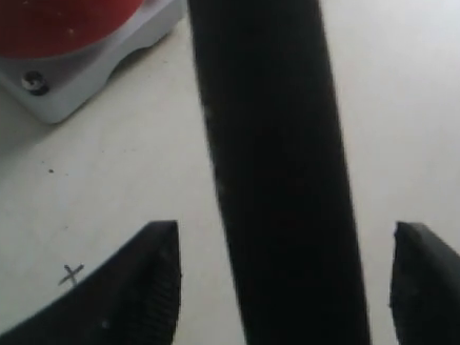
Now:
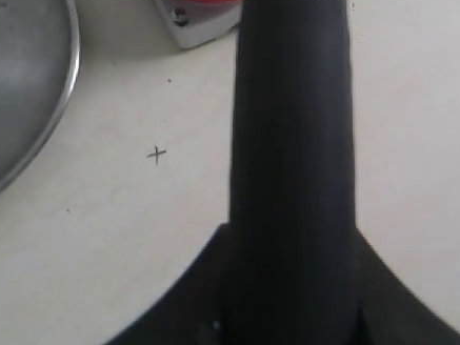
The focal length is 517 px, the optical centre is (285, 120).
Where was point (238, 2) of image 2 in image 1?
[108, 40]
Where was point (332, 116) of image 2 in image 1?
moved
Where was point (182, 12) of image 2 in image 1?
[36, 76]
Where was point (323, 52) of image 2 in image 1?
moved
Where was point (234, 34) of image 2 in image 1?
[115, 84]
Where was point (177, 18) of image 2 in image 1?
[31, 86]
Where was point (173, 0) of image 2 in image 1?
[18, 65]
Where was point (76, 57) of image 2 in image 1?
out of view
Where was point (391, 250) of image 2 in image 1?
hidden
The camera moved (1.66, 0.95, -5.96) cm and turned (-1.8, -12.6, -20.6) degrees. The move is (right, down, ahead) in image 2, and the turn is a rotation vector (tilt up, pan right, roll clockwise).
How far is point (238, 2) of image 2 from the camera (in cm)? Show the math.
Match in image 1: (108, 40)
Lens distortion: small
With the camera's turn undone = (108, 40) rotated by (1.8, 12.6, 20.6) degrees = (265, -8)
Parallax in x = 265 - 238 = 27 px
Pixels from centre = 265 - 285 = -20 px
Depth = (focal length * move right - pixels from centre * move ahead) / parallax = (517 * 1.66 - (-20) * (-5.96)) / 27 = (858.22 - 119.2) / 27 = 739.02 / 27 = 27.4 cm
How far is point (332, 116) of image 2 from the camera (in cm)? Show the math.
Match in image 1: it moved, so can't triangulate
Estimated depth ~ 7.7 cm
